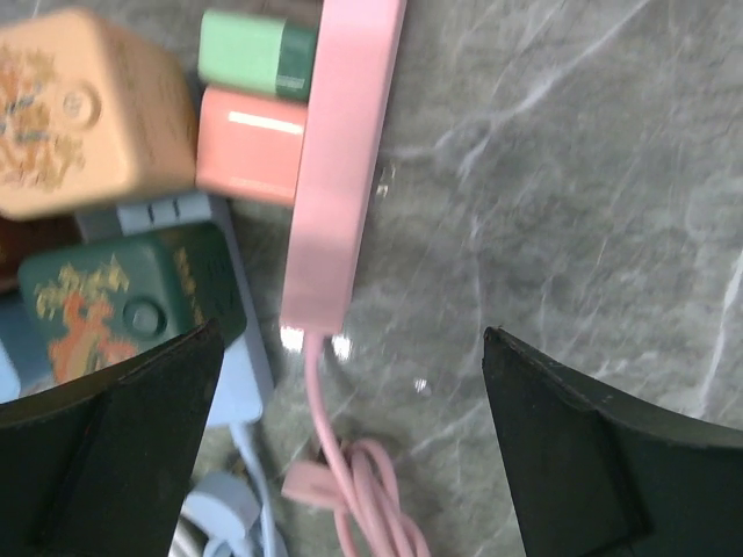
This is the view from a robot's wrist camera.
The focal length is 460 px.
is the salmon plug at <250, 145> thinner than 20 millimetres across
Yes or no? no
Which sits closer to the camera, the blue strip at <238, 371> or the green plug at <258, 52>, in this frame? the green plug
Tell me: the dark green adapter at <128, 296> or the pink power strip at <348, 163>, which is nearer the camera? the dark green adapter
Where along the depth axis is the peach adapter at <87, 110>, counting from the camera? 139 millimetres
